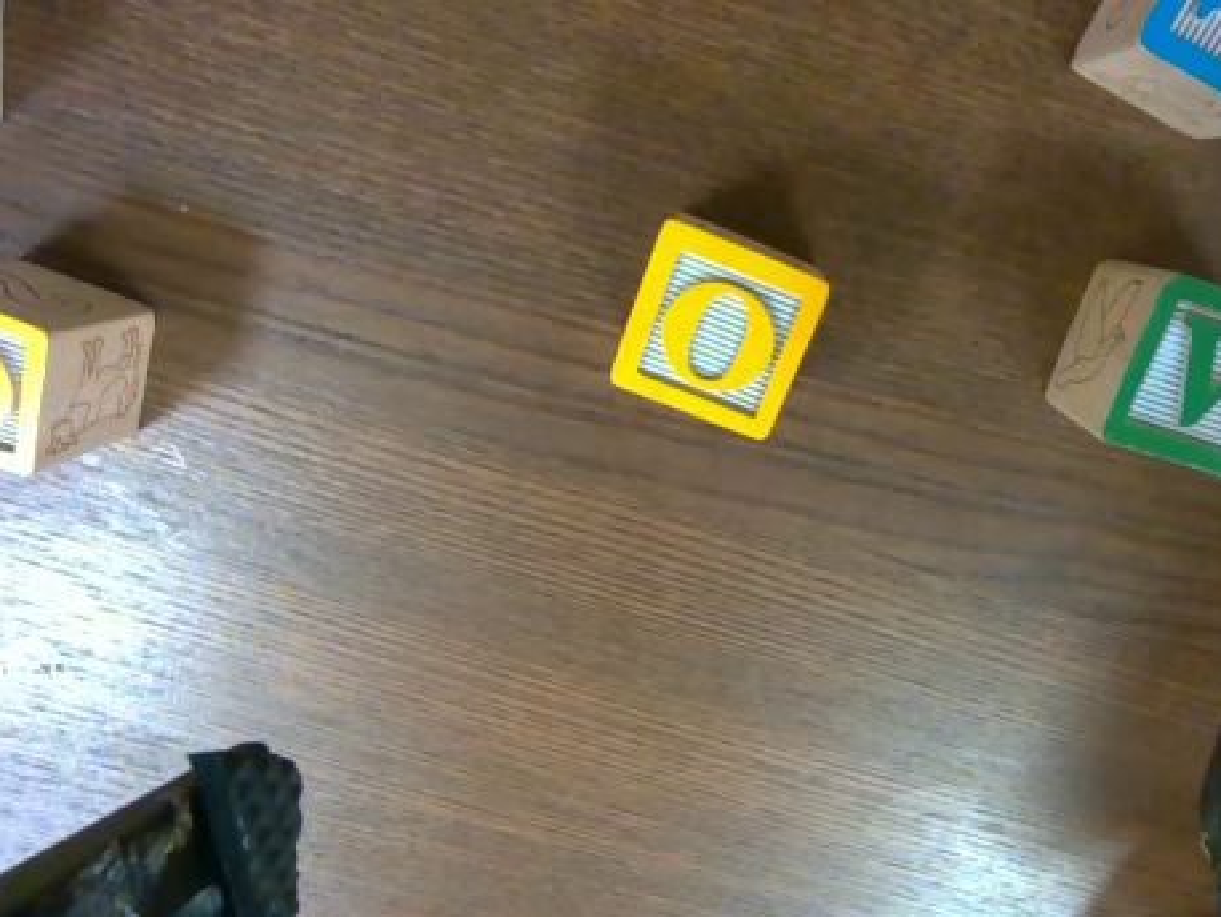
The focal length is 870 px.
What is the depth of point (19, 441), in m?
0.159
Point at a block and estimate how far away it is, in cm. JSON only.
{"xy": [731, 302], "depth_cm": 14.7}
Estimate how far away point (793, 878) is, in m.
0.224
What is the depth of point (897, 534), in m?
0.193
